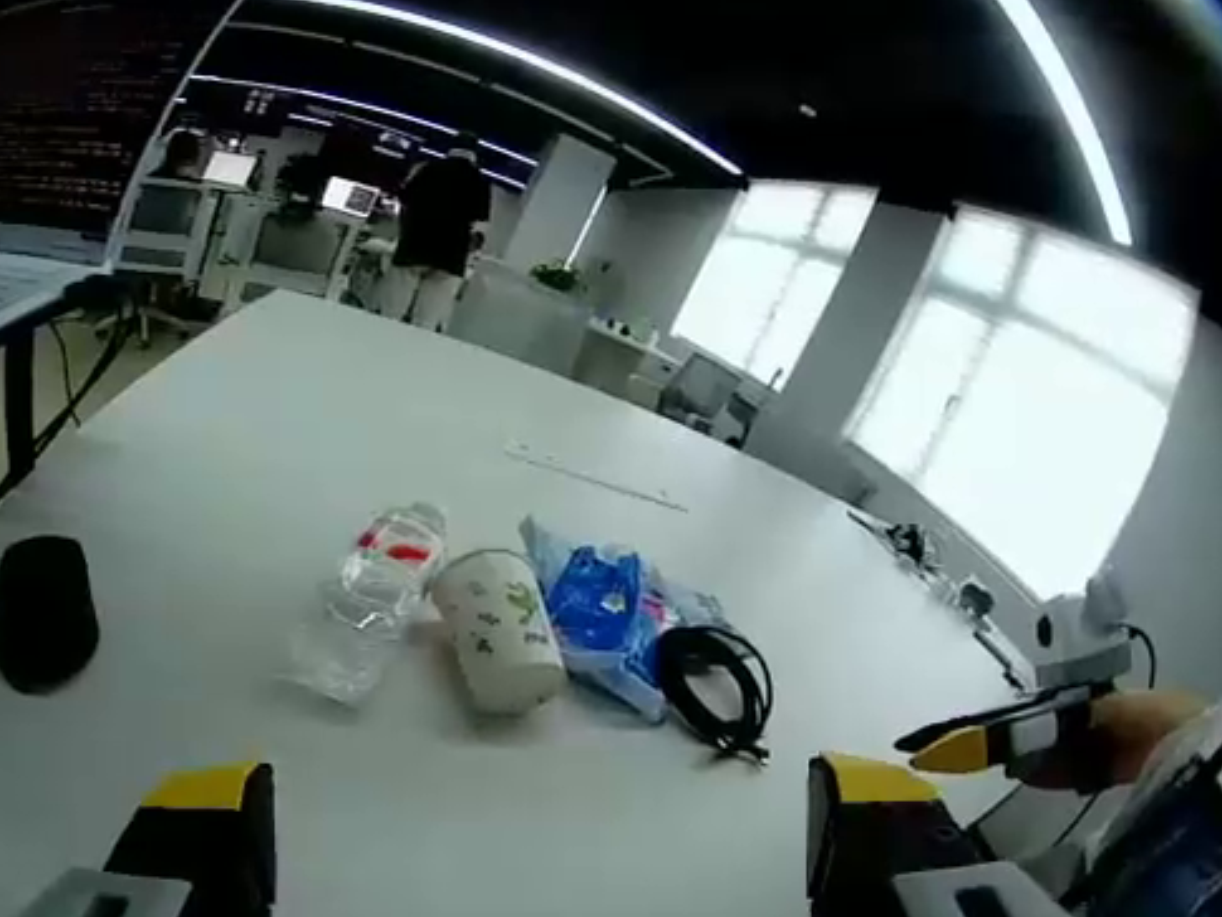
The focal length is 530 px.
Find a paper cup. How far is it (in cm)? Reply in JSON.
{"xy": [487, 590], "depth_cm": 29.9}
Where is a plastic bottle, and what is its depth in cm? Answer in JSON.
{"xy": [341, 651], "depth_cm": 26.2}
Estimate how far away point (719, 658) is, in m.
0.412
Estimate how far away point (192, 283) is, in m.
2.179
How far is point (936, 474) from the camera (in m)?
2.190
